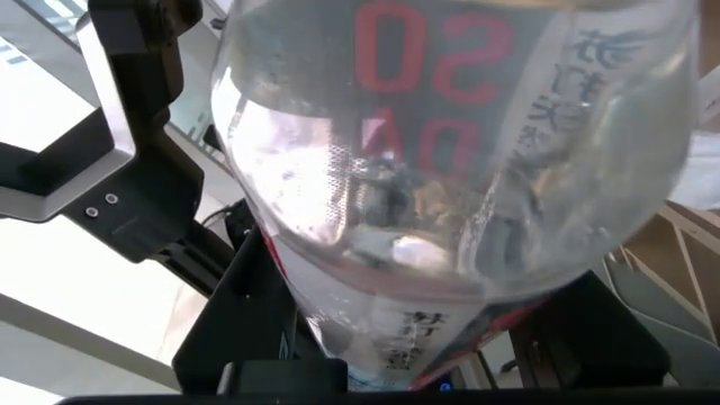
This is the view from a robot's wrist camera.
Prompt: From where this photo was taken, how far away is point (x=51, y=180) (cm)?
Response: 24.7

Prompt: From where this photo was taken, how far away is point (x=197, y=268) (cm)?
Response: 30.5

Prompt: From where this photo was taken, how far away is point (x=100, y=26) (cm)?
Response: 18.4

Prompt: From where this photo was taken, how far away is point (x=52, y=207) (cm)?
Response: 24.2

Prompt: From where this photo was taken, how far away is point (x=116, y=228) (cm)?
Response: 26.5

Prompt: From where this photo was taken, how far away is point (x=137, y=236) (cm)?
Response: 27.3

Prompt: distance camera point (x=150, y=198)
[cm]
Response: 26.3

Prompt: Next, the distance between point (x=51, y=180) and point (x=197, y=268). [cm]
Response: 11.8

